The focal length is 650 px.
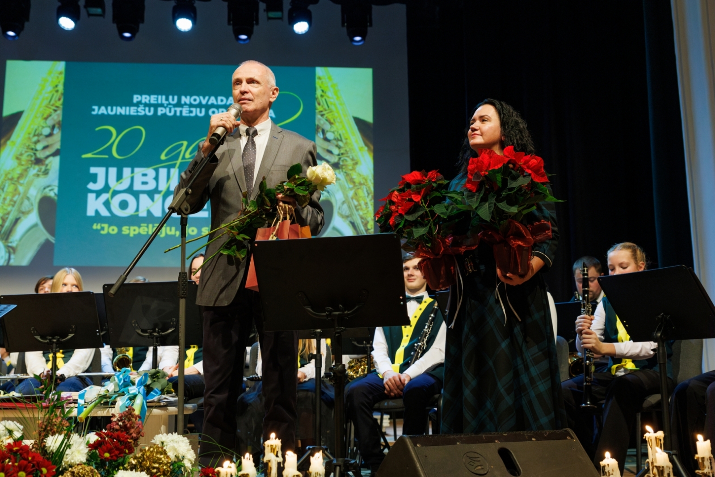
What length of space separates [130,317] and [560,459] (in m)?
2.77

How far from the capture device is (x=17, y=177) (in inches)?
231

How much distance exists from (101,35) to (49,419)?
5596 mm

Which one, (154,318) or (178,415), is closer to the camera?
(178,415)

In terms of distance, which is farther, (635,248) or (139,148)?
(139,148)

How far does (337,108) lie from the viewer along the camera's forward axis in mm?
6289

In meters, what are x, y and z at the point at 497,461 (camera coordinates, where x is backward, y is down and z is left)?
(-1.86, 0.63, -0.40)

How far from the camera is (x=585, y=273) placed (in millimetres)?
3682

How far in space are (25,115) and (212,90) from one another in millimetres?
1699

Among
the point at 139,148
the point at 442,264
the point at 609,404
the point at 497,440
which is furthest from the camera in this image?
the point at 139,148

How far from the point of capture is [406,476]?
5.94 feet

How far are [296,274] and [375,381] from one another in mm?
2090

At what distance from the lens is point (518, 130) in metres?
2.61

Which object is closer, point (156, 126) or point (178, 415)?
point (178, 415)

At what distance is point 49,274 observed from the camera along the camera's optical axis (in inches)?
231

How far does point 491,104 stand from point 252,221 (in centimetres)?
107

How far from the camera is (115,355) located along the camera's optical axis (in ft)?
17.0

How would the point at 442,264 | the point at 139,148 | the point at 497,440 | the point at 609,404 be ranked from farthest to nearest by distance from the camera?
the point at 139,148 → the point at 609,404 → the point at 442,264 → the point at 497,440

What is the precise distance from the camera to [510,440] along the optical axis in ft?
6.35

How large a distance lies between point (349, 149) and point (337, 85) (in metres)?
0.66

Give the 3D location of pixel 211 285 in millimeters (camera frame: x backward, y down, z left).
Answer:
(-2500, 179, 559)

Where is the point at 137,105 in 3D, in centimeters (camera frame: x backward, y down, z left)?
(-609, -124, 205)

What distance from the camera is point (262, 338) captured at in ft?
8.34
